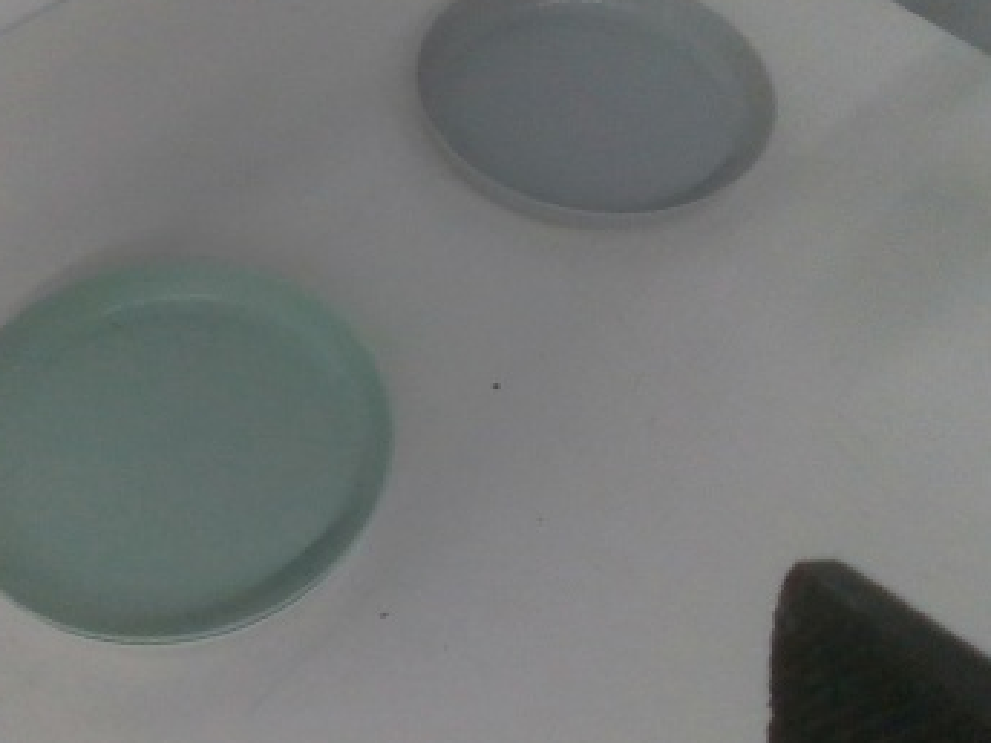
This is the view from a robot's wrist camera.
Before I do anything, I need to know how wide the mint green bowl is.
0.190 metres
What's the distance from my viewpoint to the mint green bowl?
0.570 metres
